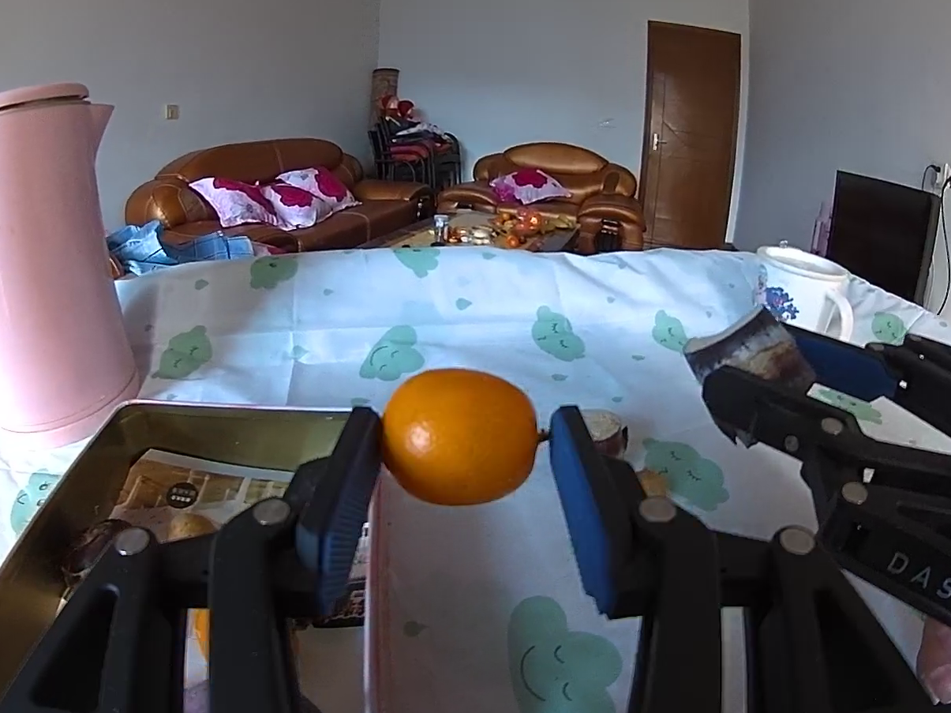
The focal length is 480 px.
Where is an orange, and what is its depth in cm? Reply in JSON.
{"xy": [458, 432], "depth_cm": 10.5}
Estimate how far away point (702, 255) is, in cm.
50.6
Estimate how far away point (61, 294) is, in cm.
22.5
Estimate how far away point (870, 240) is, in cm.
131.3
